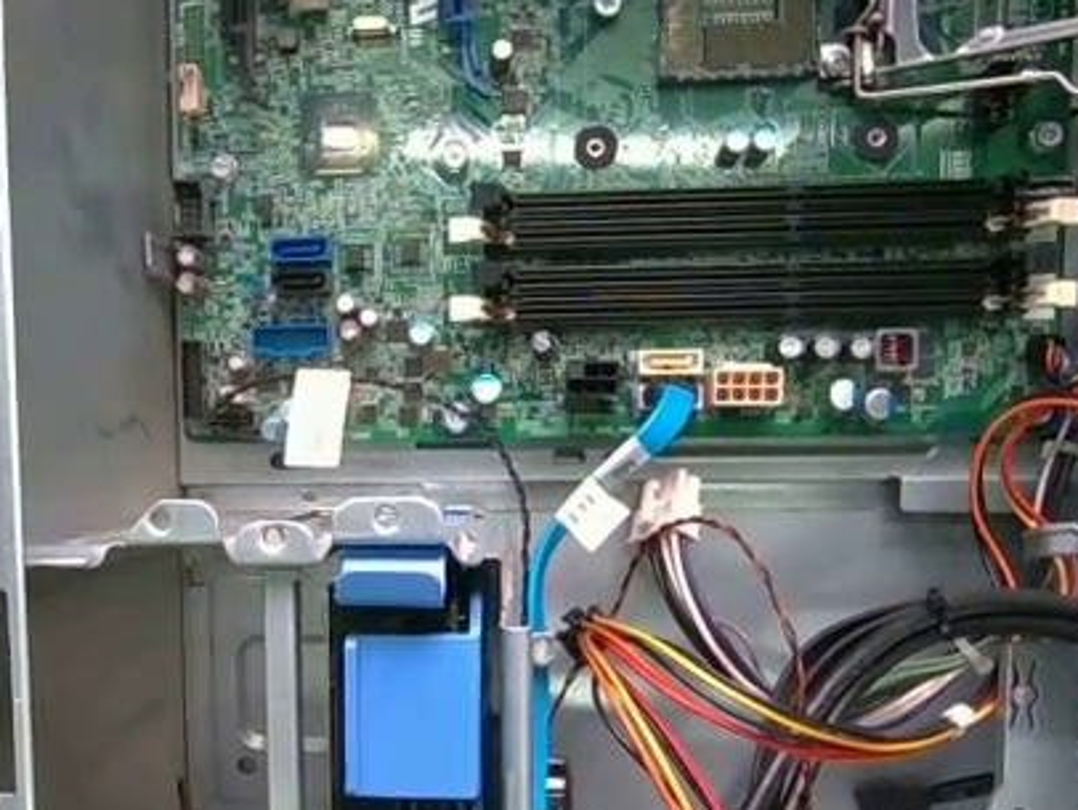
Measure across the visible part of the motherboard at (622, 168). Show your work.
Physical size ≈ 24.4 cm
Edge pixels: (173, 168), (1068, 168)
Size in pixels = 1068 - 173 = 895 px
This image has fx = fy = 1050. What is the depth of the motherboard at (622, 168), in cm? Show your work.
Distance from the camera = focal length × physical size / size in pixels = 1050 × 24.4 / 895 = 28.6 cm
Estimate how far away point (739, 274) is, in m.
0.284
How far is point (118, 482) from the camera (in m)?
0.269
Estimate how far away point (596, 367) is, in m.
0.286
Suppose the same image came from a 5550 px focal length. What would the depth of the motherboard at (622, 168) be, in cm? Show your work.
Distance from the camera = focal length × physical size / size in pixels = 5550 × 24.4 / 895 = 151.3 cm
